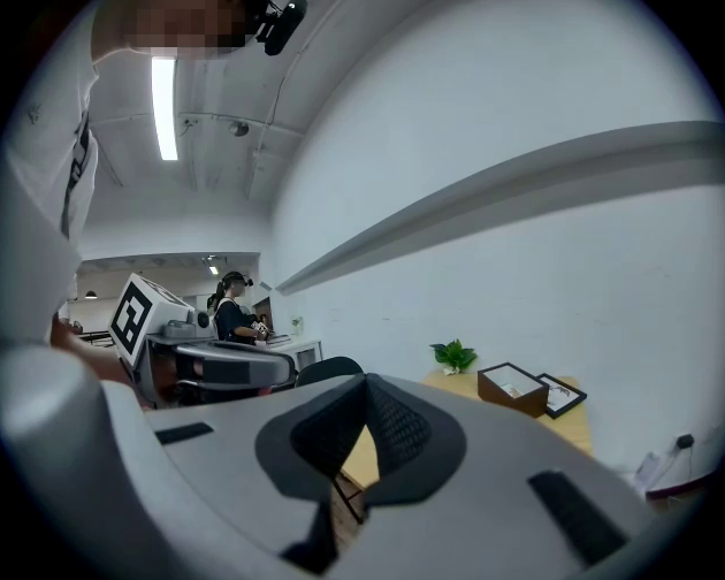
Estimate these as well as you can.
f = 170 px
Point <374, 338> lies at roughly one hundred sixteen centimetres from the camera.
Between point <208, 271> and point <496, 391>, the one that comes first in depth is point <496, 391>.
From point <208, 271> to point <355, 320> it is five hundred twenty-three centimetres.
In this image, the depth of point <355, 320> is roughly one hundred thirty-three centimetres.
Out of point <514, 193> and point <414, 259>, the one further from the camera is point <414, 259>.
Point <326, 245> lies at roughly one hundred twenty-seven centimetres from the camera.
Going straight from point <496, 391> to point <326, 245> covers one hundred twenty-seven centimetres.
